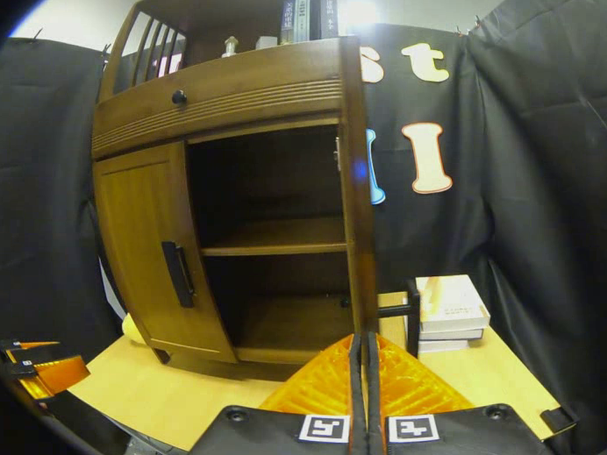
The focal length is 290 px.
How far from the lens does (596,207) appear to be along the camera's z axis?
43.6cm

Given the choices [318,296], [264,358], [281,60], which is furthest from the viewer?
[318,296]

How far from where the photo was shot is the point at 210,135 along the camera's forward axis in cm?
43.9

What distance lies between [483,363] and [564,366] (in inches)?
18.58

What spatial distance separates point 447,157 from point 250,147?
76.5 cm

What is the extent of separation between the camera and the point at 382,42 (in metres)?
0.998

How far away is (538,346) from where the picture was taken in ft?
2.145

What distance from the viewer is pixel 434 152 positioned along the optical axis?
3.196 ft

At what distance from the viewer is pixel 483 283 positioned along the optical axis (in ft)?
3.258

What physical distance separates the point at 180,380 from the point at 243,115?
27.35 inches

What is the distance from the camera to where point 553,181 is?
0.593m

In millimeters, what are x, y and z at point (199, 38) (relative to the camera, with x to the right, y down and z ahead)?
(-416, -728, 724)

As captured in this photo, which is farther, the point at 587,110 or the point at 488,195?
the point at 488,195

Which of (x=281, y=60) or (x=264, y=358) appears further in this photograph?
(x=264, y=358)

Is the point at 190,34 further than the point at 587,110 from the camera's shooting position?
Yes

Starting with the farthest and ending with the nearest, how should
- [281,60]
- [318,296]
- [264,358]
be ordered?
[318,296]
[264,358]
[281,60]

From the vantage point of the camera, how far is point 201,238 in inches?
19.78

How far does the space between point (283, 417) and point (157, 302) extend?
1.887ft

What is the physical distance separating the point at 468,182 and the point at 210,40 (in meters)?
1.162

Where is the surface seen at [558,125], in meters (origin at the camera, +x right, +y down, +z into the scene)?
(0.726, -0.346, 0.515)

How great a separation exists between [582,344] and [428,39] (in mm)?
1605

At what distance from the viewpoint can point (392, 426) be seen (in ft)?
0.201

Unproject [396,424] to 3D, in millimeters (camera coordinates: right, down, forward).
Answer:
(23, 68, 62)
